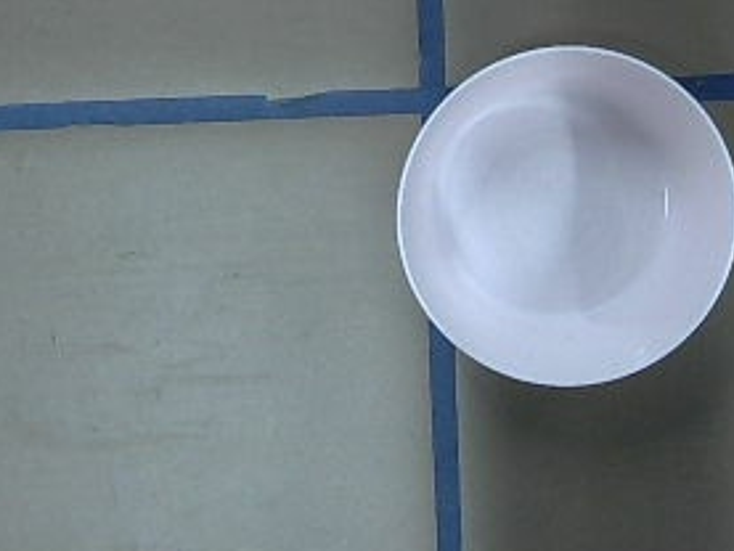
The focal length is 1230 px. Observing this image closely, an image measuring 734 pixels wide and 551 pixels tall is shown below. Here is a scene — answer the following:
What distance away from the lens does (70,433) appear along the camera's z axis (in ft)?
1.619

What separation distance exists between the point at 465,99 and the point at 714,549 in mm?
204

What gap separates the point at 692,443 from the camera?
1.575 feet

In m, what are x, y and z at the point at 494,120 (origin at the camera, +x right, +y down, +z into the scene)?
(0.048, -0.059, 0.460)

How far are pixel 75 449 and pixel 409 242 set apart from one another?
0.159 m

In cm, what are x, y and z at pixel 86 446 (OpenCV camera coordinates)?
(-11.0, 6.6, 49.4)

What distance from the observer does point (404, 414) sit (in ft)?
1.592

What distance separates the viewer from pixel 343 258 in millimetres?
476

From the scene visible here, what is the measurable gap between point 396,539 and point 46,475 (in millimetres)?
140

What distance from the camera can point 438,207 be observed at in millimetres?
465

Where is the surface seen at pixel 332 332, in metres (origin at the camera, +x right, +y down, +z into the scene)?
(-0.013, 0.022, 0.481)

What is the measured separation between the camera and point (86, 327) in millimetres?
486

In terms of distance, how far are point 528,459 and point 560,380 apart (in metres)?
0.058

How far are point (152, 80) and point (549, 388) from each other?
193 mm

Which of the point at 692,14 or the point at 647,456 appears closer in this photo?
the point at 692,14

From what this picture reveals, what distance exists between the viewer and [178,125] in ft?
1.544

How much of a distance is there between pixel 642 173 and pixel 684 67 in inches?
1.71

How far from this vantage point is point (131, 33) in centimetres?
46.5

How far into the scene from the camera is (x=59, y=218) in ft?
1.572
